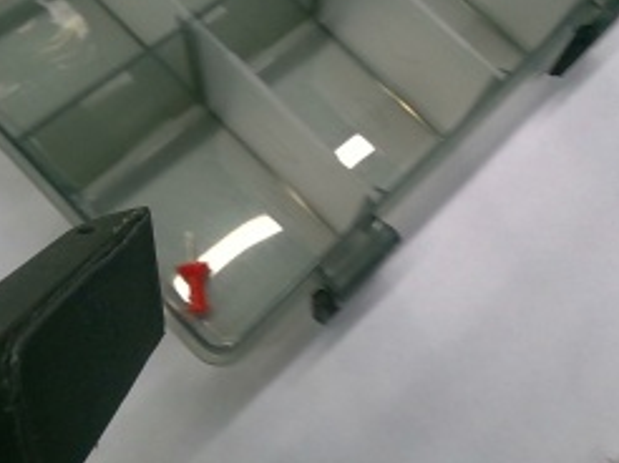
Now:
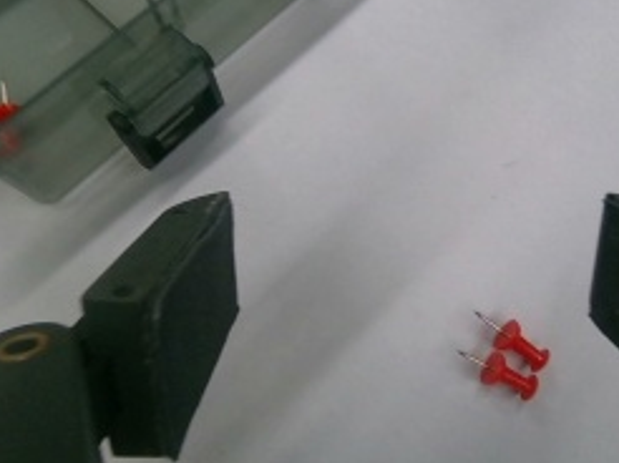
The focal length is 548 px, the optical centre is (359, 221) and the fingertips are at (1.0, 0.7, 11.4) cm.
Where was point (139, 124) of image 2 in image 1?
[337, 299]
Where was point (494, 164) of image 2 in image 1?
[614, 312]
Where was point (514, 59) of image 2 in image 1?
out of view
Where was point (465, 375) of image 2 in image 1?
out of view
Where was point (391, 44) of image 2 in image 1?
[520, 195]
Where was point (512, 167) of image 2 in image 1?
out of view
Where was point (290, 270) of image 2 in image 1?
[441, 417]
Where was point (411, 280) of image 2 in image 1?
[546, 424]
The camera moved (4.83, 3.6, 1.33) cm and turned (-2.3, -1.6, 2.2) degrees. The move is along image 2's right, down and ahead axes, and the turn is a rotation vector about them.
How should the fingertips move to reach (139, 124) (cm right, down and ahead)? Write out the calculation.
Match in image 1: (337, 299)
Lens distortion: small
Without the rotation = (337, 299) rotated by (2.3, 1.6, -2.2) degrees = (355, 277)
Disparity in x = 355 - 139 = 216 px
Pixels from centre = 355 - 359 = -4 px
Depth = (focal length · move right - pixels from centre · move ahead) / disparity = (548 · 4.83 - (-4) · 1.33) / 216 = (2646.84 - (-5.32)) / 216 = 2652.16 / 216 = 12.3 cm
Right of the camera = (x - centre x) · depth / focal length = (139 - 359) · 12.3 / 548 = -4.9 cm
Down from the camera = (y - centre y) · depth / focal length = (124 - 221) · 12.3 / 548 = -2.2 cm
Offset = (right, down, depth) - fingertips = (-4.9, -2.2, 12.3) - (1.0, 0.7, 11.4) = (-5.9, -2.9, 0.9) cm
Would closing now pinch that exact spot? no
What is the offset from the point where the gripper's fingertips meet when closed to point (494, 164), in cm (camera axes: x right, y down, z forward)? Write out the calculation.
Match in image 1: (614, 312)
Lens distortion: small
Without the rotation = (614, 312) rotated by (2.3, 1.6, -2.2) degrees = (634, 280)
Disparity in x = 634 - 494 = 140 px
Pixels from centre = 634 - 359 = 275 px
Depth = (focal length · move right - pixels from centre · move ahead) / disparity = (548 · 4.83 - 275 · 1.33) / 140 = (2646.84 - 365.75) / 140 = 2281.09 / 140 = 16.3 cm
Right of the camera = (x - centre x) · depth / focal length = (494 - 359) · 16.3 / 548 = 4.0 cm
Down from the camera = (y - centre y) · depth / focal length = (164 - 221) · 16.3 / 548 = -1.7 cm
Offset = (right, down, depth) - fingertips = (4.0, -1.7, 16.3) - (1.0, 0.7, 11.4) = (3.0, -2.4, 4.9) cm
Would closing now pinch that exact spot? no
